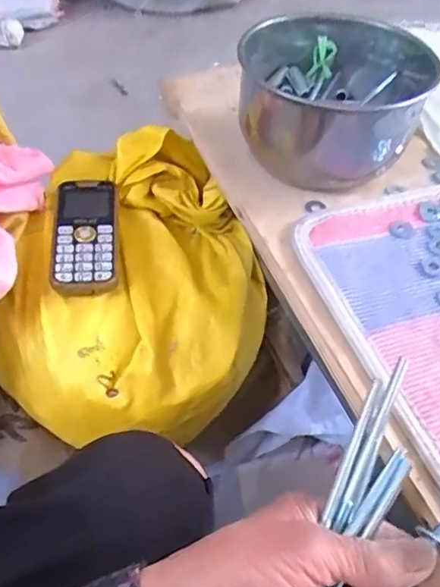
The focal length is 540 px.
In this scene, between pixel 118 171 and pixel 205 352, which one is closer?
pixel 205 352

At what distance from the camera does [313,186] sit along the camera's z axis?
48.0cm

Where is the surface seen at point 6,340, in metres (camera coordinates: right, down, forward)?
(-0.200, 0.045, 0.500)

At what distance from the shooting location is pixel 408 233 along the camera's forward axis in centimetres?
45.8

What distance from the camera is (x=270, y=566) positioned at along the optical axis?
23.8 cm

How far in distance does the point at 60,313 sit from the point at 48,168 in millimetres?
161

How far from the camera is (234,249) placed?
55.2 centimetres

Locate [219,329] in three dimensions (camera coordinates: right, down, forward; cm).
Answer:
(-0.1, 3.2, 47.8)

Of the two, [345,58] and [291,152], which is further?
[345,58]

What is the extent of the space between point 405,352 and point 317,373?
0.595 feet

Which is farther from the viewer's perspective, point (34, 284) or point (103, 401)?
point (34, 284)

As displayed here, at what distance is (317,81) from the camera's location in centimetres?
54.2

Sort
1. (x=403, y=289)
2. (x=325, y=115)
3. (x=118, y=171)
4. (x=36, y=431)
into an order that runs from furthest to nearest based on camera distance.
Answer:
(x=118, y=171), (x=36, y=431), (x=325, y=115), (x=403, y=289)

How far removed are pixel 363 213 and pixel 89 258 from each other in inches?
9.44

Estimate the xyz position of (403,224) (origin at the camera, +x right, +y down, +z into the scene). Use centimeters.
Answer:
(15.5, -5.8, 46.4)

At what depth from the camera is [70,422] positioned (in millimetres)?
459

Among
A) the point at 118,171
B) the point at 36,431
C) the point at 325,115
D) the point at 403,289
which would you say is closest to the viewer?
the point at 403,289

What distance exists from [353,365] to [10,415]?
0.331m

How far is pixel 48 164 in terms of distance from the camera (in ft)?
1.767

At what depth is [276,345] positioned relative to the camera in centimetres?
57.6

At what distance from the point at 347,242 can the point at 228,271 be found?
0.142 m

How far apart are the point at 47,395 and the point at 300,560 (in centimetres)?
28.9

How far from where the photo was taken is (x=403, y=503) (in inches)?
12.44
